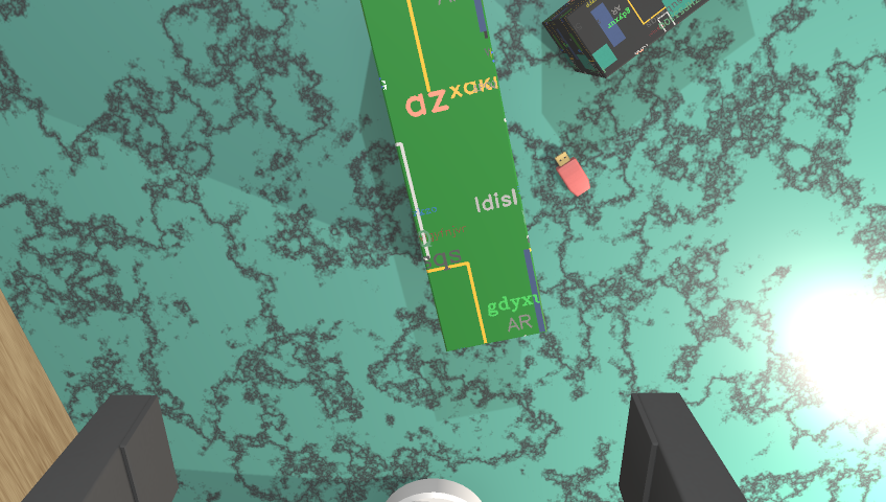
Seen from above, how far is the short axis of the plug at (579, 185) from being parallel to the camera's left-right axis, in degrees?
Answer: 37°
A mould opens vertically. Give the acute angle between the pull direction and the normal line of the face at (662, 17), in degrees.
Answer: 0°
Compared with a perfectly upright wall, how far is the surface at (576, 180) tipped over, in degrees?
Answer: 90°
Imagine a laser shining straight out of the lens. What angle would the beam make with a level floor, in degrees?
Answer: 73°
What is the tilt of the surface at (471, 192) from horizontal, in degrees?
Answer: 0°
